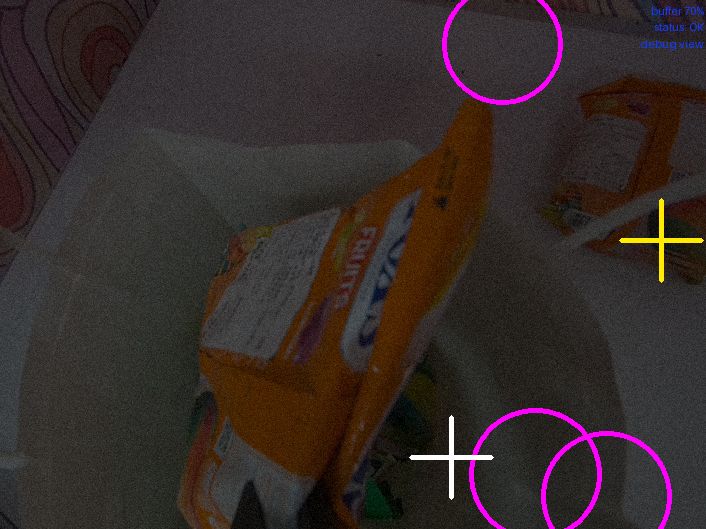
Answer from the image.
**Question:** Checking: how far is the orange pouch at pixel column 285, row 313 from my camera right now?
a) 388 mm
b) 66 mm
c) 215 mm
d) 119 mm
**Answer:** d

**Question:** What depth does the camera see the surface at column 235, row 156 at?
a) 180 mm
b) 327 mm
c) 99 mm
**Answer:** a

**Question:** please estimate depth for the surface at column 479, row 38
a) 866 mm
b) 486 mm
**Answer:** b

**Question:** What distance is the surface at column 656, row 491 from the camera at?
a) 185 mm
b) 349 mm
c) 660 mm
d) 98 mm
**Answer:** b

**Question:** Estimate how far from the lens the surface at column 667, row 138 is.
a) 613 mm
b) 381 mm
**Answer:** b

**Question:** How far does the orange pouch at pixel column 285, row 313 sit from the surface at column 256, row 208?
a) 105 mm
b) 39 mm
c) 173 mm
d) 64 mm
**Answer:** a

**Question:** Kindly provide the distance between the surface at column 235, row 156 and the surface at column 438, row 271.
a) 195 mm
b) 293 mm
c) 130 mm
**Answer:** c

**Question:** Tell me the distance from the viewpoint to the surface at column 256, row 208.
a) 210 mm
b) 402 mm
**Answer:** a

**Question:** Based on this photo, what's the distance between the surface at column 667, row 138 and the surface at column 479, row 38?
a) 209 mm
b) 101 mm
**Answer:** a

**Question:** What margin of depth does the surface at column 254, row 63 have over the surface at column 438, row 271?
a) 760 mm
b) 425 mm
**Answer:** b

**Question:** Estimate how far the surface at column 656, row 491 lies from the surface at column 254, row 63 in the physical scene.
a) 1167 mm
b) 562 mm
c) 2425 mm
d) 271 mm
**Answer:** b

